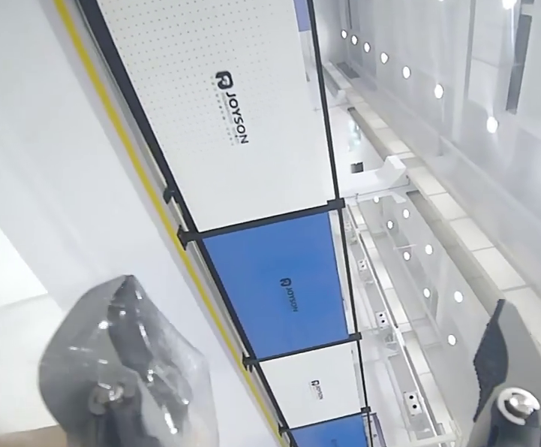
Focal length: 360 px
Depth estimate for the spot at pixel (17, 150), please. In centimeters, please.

131.0 centimeters.

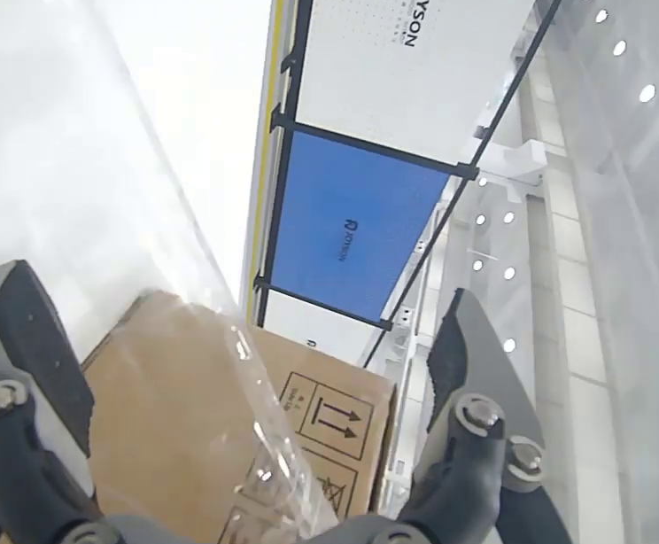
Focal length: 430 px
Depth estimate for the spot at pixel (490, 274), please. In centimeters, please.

845.4 centimeters.

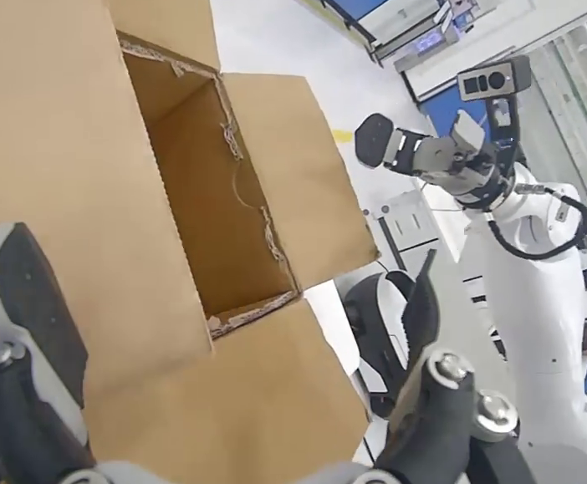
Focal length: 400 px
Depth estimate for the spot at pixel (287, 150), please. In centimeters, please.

42.5 centimeters.

